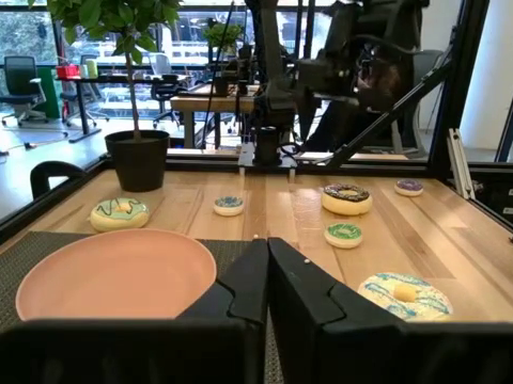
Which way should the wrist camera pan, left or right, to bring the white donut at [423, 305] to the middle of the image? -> right
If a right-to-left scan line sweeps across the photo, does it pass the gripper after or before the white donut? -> after
